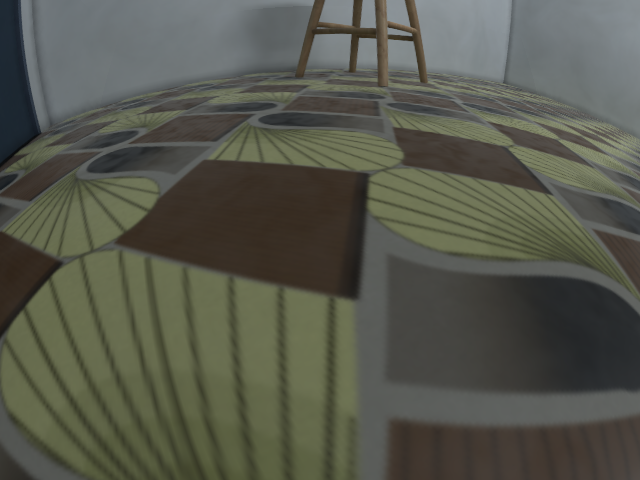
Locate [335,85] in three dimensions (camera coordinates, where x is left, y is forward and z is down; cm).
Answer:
(-4.0, 69.0, -39.4)

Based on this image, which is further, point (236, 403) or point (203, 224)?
point (203, 224)

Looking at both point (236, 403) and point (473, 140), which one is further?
point (473, 140)

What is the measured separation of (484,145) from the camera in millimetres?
326

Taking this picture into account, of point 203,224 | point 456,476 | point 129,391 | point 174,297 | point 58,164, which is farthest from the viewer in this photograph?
point 58,164

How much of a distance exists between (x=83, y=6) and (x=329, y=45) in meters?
1.04

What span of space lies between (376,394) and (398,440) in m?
0.02

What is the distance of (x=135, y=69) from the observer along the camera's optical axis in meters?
0.81

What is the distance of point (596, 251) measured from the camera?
0.506ft

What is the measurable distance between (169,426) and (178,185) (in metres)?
0.19

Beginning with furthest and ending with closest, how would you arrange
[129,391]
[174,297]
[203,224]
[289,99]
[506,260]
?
1. [289,99]
2. [203,224]
3. [506,260]
4. [174,297]
5. [129,391]

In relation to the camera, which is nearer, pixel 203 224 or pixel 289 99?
pixel 203 224

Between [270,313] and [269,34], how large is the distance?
4.051 feet

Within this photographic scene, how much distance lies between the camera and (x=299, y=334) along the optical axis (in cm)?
11.4

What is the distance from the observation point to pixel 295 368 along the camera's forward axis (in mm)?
102

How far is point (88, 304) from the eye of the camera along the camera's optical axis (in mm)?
119

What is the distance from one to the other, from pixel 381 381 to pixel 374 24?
1.55 m

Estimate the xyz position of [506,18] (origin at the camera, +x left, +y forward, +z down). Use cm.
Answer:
(-143.8, 152.5, -170.8)

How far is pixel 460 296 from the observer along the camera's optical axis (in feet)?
0.42

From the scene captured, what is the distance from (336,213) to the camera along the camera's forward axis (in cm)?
18.7

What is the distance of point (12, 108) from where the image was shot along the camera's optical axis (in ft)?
1.49

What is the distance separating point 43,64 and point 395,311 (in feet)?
4.21

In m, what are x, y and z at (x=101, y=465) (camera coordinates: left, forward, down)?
(0.075, 0.061, 0.077)
